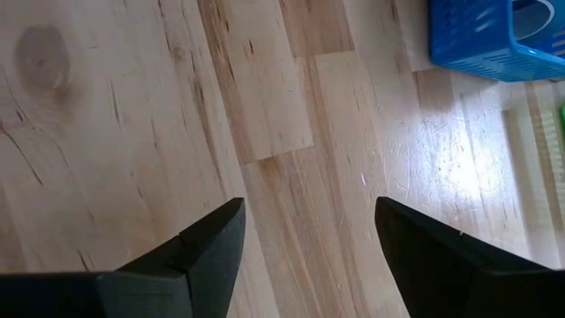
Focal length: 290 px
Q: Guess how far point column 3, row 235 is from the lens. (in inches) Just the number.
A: 3.9
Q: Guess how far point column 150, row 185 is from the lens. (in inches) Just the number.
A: 4.8
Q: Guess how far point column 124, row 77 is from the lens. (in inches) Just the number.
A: 4.7
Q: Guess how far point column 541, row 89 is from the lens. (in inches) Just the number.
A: 10.5
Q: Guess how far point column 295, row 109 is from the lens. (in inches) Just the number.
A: 6.0
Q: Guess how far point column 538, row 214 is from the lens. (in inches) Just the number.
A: 9.8
